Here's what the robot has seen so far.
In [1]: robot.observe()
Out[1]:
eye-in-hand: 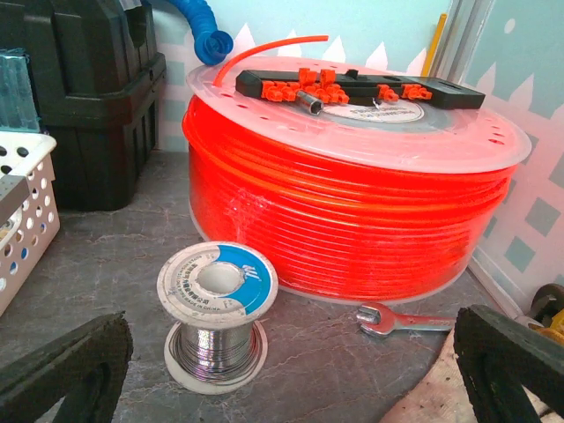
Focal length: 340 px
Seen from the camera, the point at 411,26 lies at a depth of 43.4 centimetres.
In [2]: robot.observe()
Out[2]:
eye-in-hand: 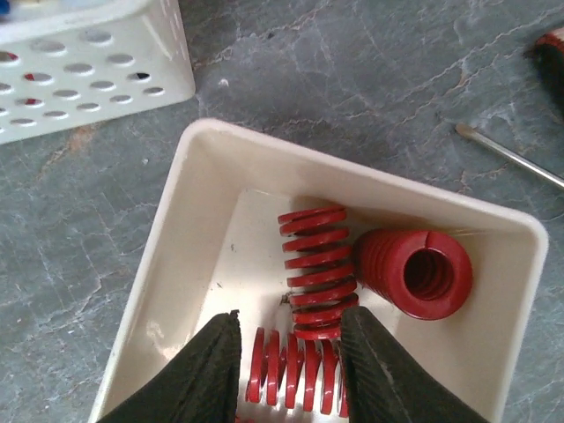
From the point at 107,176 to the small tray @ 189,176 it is 8.8 centimetres.
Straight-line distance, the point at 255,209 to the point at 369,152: 6.3 centimetres.
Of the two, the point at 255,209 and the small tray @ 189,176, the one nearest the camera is the small tray @ 189,176.
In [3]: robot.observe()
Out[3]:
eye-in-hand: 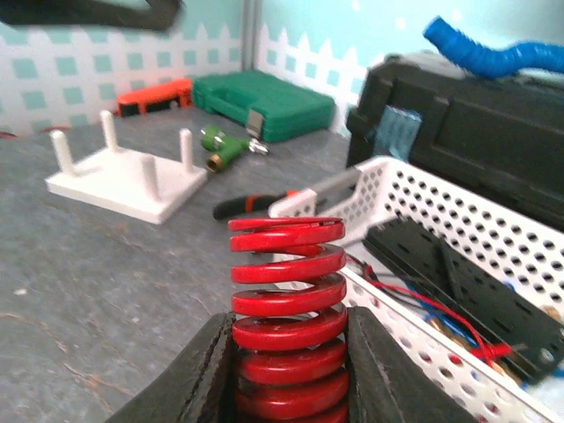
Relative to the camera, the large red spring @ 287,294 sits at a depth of 8.1 centimetres.
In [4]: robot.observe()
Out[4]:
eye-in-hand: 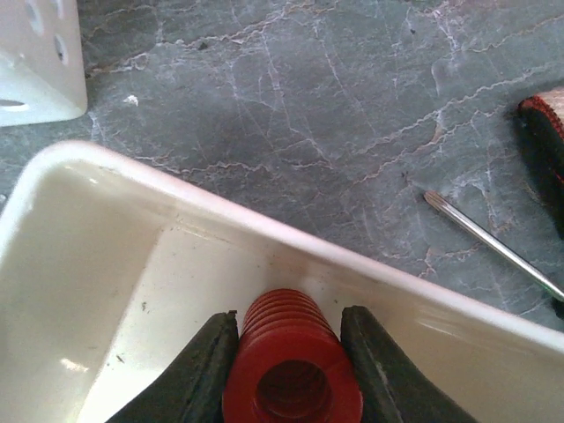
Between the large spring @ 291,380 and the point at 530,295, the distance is 11.4 centimetres.
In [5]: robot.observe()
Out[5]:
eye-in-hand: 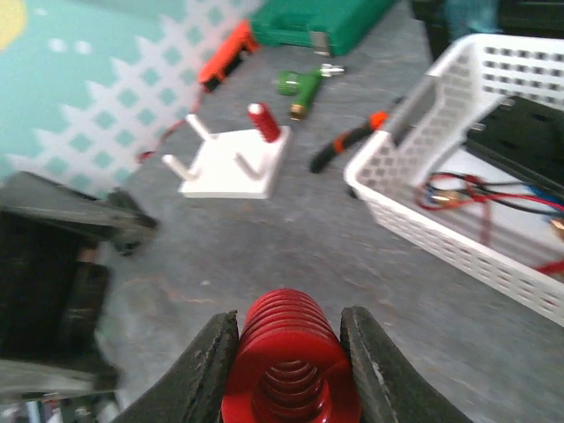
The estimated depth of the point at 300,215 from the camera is 41.9 centimetres.
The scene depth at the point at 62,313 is 18.4 centimetres.
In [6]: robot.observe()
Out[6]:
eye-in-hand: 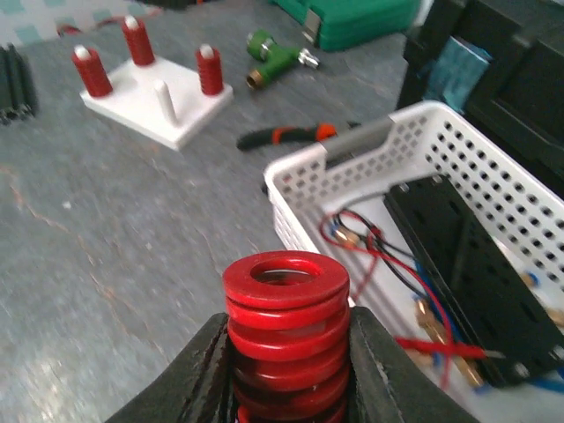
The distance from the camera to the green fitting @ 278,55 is 48.4 centimetres.
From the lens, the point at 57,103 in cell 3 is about 59.5 centimetres away.
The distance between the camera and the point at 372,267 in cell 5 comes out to 34.4 centimetres.
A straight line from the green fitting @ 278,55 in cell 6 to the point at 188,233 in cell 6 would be 29.3 centimetres long.
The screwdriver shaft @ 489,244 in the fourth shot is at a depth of 13.6 centimetres.
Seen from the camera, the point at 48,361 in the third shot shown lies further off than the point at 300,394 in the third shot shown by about 17.5 centimetres.
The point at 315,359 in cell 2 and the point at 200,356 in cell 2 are 7.9 centimetres apart.
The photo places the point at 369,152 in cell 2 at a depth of 16.9 centimetres.
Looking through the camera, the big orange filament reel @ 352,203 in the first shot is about 21.4 centimetres away.
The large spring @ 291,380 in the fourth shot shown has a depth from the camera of 8.9 centimetres.
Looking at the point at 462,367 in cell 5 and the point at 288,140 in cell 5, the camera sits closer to the point at 462,367 in cell 5.
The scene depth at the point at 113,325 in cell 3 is 28.0 centimetres.
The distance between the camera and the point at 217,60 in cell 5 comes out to 70.0 centimetres.
